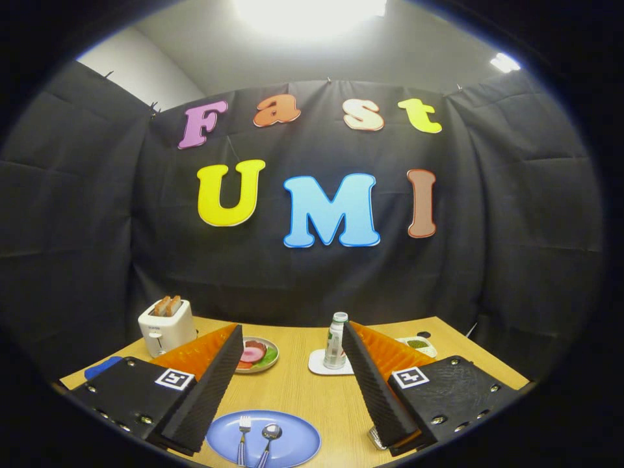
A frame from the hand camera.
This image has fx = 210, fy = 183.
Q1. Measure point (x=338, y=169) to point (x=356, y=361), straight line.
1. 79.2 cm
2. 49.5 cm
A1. 1. 79.2 cm

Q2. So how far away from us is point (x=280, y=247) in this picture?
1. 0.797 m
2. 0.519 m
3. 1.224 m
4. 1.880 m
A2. 1. 0.797 m

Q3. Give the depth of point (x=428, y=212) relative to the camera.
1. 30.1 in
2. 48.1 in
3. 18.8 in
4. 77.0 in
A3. 1. 30.1 in

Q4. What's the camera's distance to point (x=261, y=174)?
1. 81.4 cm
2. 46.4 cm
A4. 1. 81.4 cm

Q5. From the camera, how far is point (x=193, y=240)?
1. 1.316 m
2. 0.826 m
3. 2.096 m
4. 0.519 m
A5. 2. 0.826 m

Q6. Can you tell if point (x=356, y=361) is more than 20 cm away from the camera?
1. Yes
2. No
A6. 2. No

